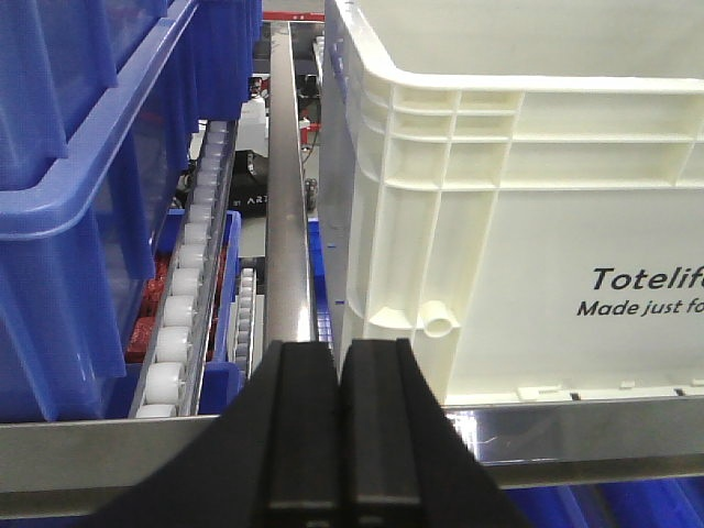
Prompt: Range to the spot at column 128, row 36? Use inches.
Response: 16.0 inches

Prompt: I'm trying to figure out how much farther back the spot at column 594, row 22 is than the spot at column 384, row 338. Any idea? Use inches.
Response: 6.6 inches

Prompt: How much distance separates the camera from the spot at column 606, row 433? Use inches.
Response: 14.0 inches

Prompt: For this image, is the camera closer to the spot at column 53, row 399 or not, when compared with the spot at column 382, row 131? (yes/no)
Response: No

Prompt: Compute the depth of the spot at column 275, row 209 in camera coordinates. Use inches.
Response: 20.7 inches

